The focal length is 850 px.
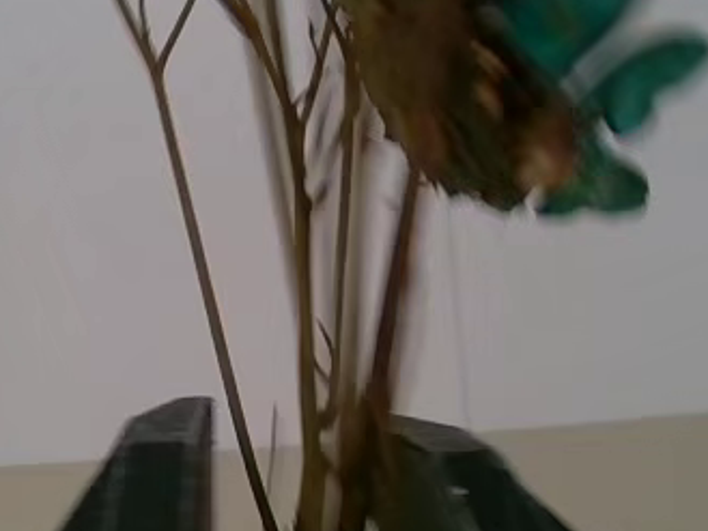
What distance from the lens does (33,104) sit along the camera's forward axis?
0.605m

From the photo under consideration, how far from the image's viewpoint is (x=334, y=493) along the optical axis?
0.322 ft

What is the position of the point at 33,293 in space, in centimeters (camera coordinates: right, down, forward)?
(-24.7, 2.0, 63.2)

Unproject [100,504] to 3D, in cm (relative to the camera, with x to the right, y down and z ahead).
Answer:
(-2.2, 2.1, 7.0)

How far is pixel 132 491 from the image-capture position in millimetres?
72

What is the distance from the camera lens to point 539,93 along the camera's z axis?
4.13 inches

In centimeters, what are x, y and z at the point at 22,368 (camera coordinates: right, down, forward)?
(-26.3, 8.1, 64.4)

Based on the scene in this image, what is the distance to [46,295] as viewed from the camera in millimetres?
632

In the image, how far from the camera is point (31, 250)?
0.626 m

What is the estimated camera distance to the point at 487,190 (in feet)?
0.352

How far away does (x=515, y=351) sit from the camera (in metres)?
0.612

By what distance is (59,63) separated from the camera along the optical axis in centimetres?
59.7
